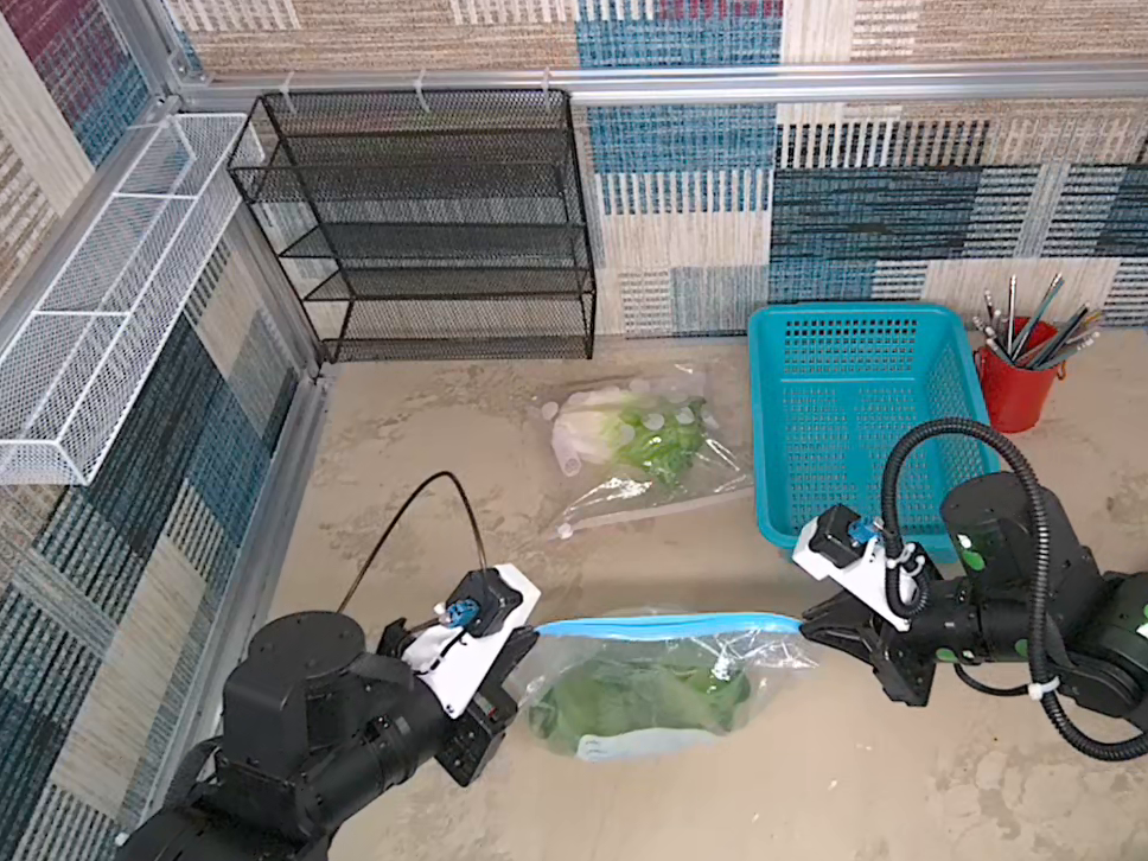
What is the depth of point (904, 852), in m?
0.83
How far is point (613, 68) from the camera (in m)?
0.95
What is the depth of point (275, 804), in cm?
46.0
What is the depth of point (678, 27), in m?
0.92
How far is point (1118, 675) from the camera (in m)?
0.50
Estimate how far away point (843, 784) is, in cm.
85.7
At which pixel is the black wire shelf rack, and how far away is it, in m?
(469, 203), 1.100 m
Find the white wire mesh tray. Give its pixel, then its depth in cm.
(58, 401), 71.8 cm
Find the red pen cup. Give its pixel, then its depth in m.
(1020, 389), 1.094 m
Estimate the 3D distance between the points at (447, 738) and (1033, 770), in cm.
58.6
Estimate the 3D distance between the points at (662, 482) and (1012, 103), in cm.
57.8
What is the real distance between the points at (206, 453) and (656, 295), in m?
0.57
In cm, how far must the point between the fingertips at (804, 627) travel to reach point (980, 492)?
20.2
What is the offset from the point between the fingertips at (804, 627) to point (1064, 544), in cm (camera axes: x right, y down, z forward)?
13.8, -8.6, -16.4
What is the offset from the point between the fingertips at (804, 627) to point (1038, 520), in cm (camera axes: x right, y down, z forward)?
11.7, -10.2, -17.9
